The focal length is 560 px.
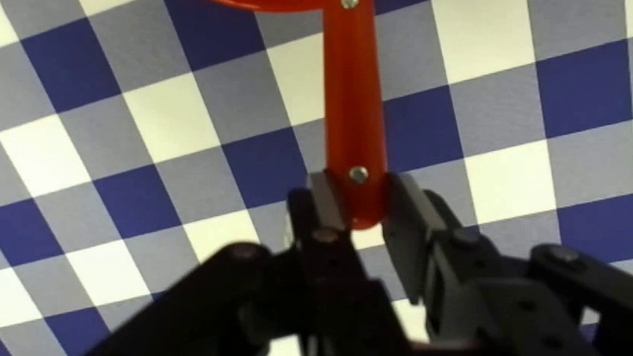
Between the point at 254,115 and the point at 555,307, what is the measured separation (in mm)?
211

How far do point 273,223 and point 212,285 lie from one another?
0.221 m

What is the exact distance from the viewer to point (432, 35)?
27.4cm

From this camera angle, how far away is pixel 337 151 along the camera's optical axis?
0.167 m

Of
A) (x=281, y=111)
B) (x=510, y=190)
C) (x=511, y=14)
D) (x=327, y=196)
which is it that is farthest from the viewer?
(x=510, y=190)

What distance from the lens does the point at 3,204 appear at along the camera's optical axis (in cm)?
32.4

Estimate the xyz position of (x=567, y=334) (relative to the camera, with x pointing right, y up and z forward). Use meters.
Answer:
(0.040, -0.025, 0.098)

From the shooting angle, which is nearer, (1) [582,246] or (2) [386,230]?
(2) [386,230]

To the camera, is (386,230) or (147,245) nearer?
(386,230)

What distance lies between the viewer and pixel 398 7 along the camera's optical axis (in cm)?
26.8

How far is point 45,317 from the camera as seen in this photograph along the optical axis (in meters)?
0.367

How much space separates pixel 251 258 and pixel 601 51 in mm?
232

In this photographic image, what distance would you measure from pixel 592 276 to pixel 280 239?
0.224 m

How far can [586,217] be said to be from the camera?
0.322m

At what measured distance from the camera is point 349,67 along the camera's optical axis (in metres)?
0.168

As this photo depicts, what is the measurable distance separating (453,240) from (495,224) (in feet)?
0.669

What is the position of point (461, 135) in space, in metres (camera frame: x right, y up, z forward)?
(0.074, 0.023, 0.299)

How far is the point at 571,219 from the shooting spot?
0.323m

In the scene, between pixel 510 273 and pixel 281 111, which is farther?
pixel 281 111

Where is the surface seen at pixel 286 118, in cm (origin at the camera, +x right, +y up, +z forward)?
(-1.6, 3.2, 29.5)

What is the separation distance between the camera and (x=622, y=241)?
1.080 feet

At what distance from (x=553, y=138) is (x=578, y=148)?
14 mm

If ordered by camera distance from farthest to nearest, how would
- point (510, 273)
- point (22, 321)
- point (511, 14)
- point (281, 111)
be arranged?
point (22, 321)
point (281, 111)
point (511, 14)
point (510, 273)
